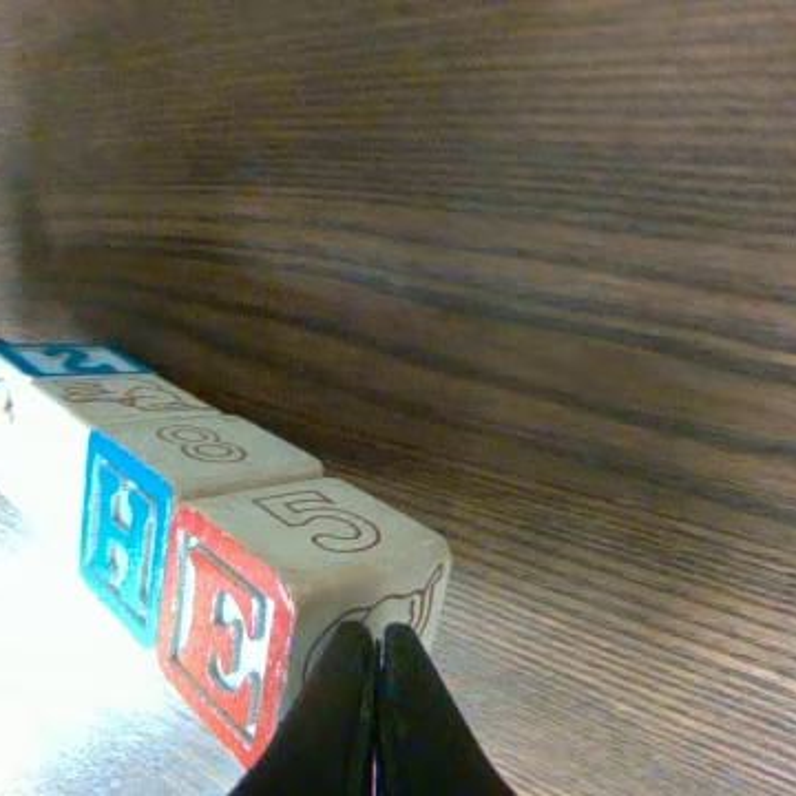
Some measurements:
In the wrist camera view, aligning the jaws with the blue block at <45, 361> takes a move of 76 mm left and 9 mm up.
